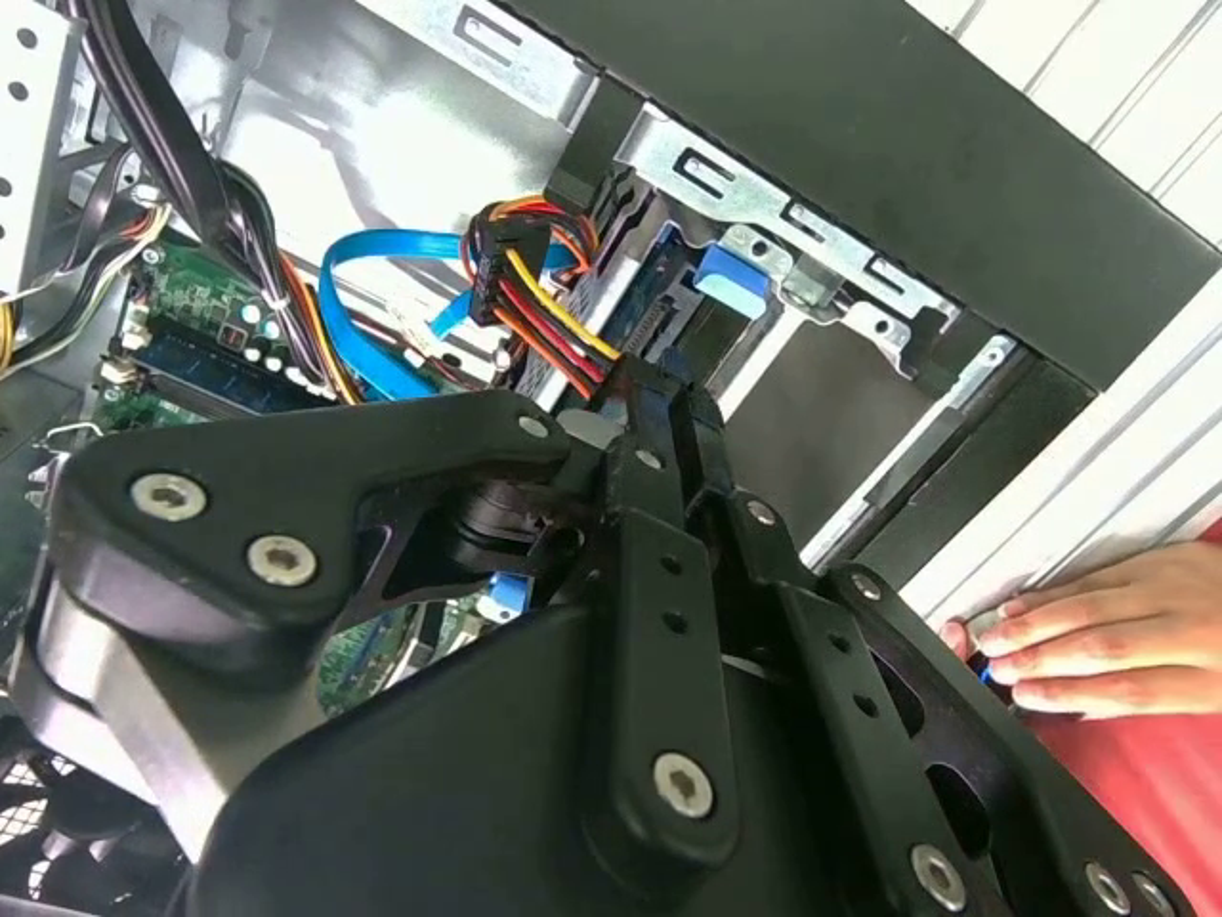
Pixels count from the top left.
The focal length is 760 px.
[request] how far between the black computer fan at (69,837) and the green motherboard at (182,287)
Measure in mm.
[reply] around 243 mm
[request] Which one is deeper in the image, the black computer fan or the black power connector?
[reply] the black computer fan
